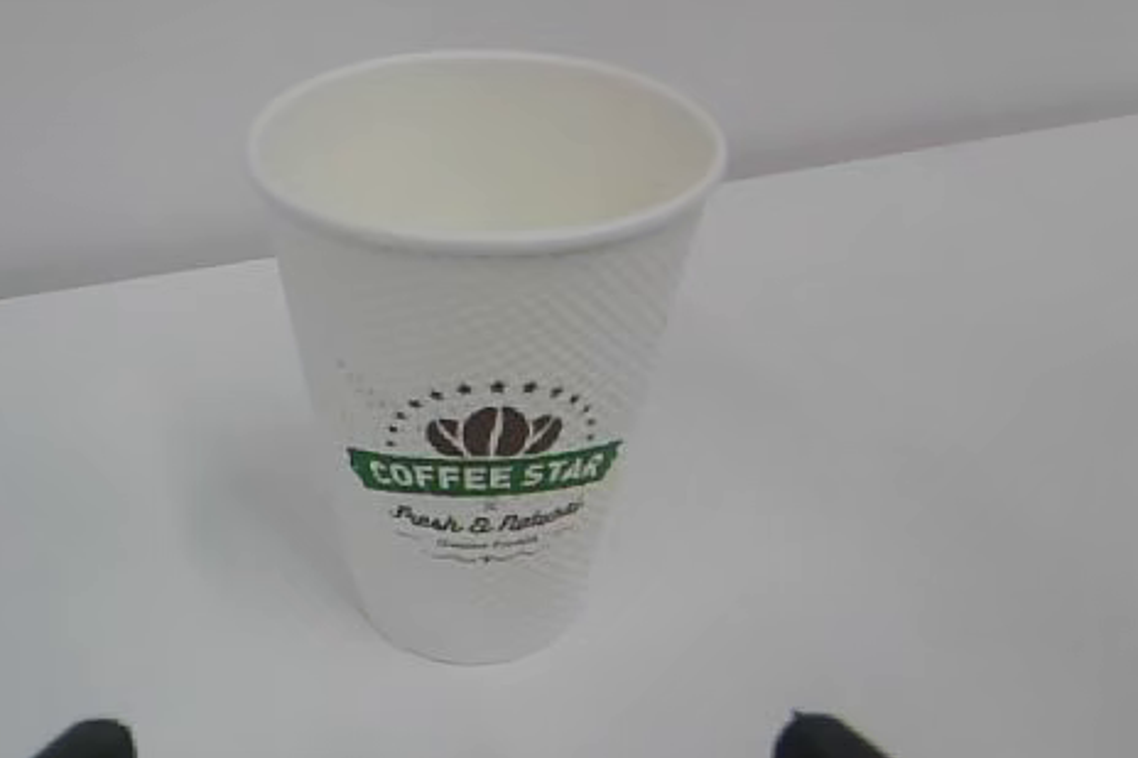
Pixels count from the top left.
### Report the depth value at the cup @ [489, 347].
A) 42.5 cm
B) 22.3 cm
B) 22.3 cm

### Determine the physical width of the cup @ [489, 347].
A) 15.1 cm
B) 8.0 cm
B) 8.0 cm

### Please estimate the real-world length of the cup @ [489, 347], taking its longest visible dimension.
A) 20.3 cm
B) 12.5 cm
B) 12.5 cm

